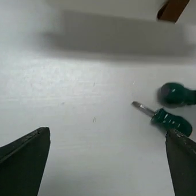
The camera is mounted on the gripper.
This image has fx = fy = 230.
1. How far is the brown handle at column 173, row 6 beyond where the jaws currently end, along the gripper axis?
14.3 centimetres forward.
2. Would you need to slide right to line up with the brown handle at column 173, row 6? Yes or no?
yes
